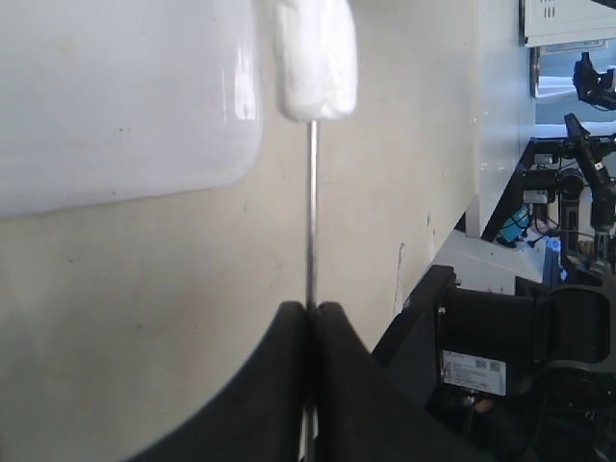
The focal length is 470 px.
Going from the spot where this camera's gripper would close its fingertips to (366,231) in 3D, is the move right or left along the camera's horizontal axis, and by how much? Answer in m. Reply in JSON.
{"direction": "right", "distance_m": 0.046}

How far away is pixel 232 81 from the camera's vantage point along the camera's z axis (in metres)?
0.217

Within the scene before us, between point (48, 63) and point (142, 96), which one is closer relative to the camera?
point (48, 63)

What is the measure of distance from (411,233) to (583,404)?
215 millimetres

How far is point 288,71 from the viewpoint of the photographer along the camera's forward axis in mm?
95

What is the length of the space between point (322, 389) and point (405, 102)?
411mm

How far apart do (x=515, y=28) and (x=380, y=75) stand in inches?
45.56

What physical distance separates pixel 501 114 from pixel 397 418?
1.184 metres

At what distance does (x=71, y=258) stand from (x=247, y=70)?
12.0cm

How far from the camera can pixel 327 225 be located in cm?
31.5

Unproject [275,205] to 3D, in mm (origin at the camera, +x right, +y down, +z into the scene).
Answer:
(-17, -2, 257)

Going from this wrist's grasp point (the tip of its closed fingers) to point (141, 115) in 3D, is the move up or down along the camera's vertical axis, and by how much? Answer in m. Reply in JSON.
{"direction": "up", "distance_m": 0.066}

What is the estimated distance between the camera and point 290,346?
9.2cm

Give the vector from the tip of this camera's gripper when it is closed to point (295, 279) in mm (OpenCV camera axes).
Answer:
(-8, 9, 157)

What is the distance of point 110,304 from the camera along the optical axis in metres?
0.164

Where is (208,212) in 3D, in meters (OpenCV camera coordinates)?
(-0.043, 0.001, 0.208)

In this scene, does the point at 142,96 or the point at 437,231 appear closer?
the point at 142,96

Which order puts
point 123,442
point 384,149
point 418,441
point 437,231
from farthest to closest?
point 437,231 → point 384,149 → point 123,442 → point 418,441

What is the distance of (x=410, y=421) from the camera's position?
6.9cm

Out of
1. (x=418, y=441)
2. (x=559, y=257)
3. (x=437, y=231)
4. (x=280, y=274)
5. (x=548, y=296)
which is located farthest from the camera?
(x=559, y=257)

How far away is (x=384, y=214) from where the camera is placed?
0.415 meters

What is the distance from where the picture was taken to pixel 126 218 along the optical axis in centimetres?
17.0

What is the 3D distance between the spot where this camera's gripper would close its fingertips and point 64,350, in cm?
8.4

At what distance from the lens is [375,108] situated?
390 mm

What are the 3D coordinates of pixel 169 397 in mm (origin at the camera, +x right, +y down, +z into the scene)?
(-54, 75, 191)

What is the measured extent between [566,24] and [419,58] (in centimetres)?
98.5

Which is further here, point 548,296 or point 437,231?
point 437,231
